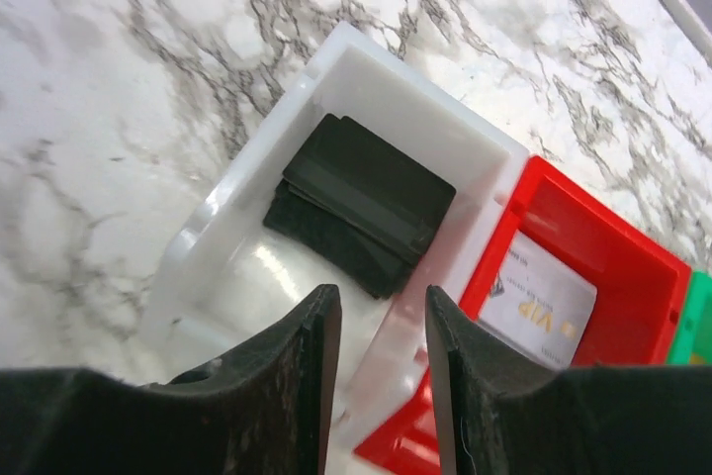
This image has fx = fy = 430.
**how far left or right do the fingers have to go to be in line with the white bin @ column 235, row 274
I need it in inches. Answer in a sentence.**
The lateral shift required before the jaws line up with the white bin @ column 235, row 274 is 3.4in to the left.

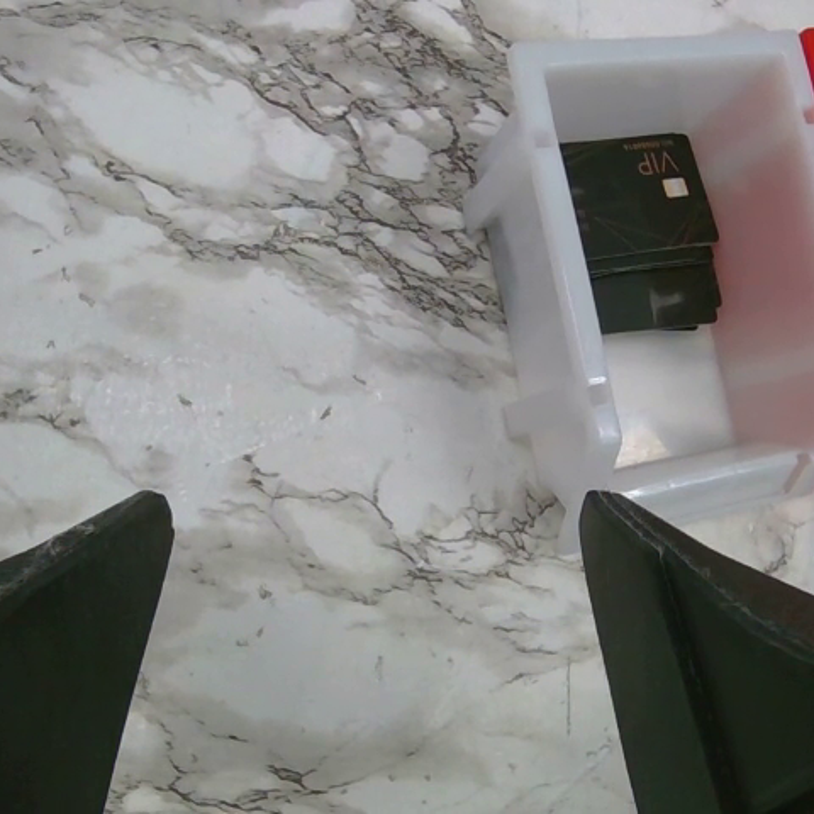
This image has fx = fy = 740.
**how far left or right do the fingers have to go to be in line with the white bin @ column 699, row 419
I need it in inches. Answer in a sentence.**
The lateral shift required before the jaws line up with the white bin @ column 699, row 419 is 5.5in to the right.

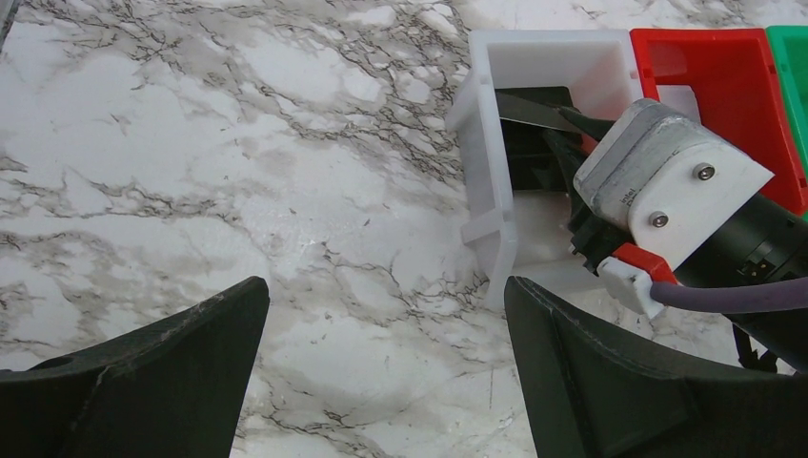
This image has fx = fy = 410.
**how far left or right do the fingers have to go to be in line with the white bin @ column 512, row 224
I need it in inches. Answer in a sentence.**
The lateral shift required before the jaws line up with the white bin @ column 512, row 224 is 2.8in to the right.

